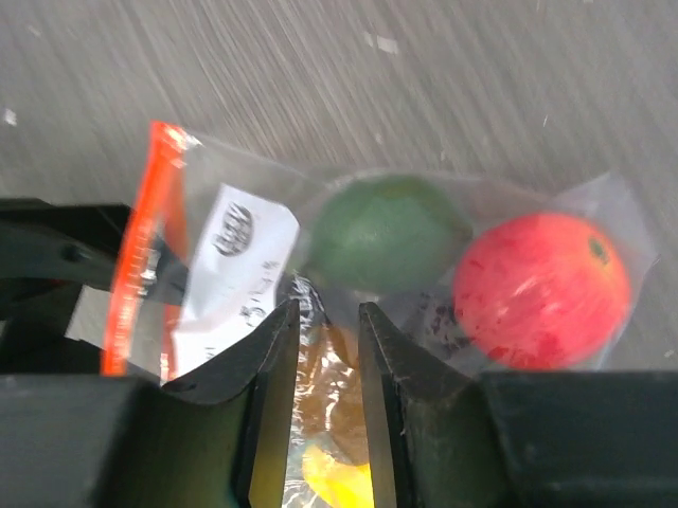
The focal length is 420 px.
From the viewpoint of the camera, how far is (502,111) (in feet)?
0.83

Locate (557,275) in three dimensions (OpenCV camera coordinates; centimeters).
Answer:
(10.3, 0.8, 18.9)

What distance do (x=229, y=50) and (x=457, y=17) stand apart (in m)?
0.15

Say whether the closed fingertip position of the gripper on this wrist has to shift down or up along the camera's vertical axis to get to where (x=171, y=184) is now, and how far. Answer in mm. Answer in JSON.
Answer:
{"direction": "up", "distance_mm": 50}

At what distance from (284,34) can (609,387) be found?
0.983 feet

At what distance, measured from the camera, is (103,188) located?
31.0 cm

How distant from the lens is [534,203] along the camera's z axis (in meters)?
0.25

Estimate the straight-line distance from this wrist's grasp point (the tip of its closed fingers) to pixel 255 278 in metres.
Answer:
0.05

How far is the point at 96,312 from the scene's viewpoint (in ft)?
1.03

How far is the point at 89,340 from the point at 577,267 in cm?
33.1

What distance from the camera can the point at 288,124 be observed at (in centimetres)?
28.1

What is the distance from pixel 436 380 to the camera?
77mm

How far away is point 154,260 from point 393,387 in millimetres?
140

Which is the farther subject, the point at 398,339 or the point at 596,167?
the point at 596,167

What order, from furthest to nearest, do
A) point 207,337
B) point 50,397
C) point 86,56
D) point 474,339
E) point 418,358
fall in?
point 86,56, point 474,339, point 207,337, point 418,358, point 50,397

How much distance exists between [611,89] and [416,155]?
0.388 feet

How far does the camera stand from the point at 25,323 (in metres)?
0.20

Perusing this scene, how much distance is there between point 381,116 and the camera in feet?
0.88

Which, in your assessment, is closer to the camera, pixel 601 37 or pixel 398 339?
pixel 398 339

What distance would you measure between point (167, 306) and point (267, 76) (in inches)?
6.93

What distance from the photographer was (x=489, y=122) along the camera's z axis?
0.26 metres

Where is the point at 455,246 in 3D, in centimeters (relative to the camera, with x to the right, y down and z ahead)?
(6.5, -0.7, 22.1)

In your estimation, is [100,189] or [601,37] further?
[100,189]

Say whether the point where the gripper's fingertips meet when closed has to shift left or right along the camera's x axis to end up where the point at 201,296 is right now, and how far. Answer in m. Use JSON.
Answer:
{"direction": "left", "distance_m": 0.058}

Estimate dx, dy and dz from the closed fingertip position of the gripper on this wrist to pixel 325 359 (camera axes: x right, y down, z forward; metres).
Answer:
(-0.001, 0.027, 0.038)

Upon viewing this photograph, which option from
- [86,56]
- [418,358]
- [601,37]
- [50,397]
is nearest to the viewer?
[50,397]

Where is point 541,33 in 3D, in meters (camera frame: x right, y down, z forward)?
(0.126, -0.137, 0.249)
